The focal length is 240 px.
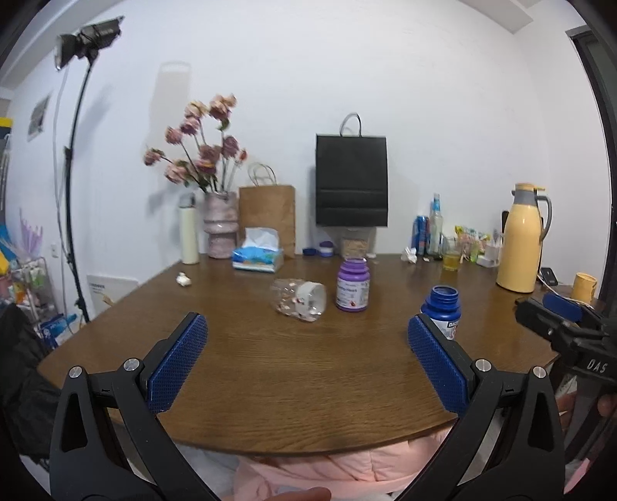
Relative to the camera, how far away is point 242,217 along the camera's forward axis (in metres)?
0.865

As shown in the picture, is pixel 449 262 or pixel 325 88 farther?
pixel 325 88

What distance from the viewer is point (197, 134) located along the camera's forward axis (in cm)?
81.8

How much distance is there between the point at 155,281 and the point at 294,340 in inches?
17.70

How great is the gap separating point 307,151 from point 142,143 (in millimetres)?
750

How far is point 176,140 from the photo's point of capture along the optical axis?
0.669 meters

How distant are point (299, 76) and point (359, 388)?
3.393 ft

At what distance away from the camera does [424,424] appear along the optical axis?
0.172 m

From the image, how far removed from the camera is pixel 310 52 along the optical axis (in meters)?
0.776

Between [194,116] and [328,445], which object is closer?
[328,445]

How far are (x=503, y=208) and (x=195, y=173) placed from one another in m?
1.493

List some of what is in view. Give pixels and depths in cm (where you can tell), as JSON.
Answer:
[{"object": "upright purple bottle", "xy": [352, 285], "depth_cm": 43.6}, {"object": "clear cup", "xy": [299, 300]}]

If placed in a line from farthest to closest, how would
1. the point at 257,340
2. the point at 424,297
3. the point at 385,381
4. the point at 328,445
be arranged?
the point at 424,297, the point at 257,340, the point at 385,381, the point at 328,445

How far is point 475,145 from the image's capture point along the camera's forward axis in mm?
885

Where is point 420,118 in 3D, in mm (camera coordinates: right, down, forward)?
(508, -564, 855)

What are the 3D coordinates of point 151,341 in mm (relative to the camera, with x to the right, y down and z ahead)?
(-245, 153, 296)

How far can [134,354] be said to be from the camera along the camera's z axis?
255 millimetres

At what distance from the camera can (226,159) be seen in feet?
2.571
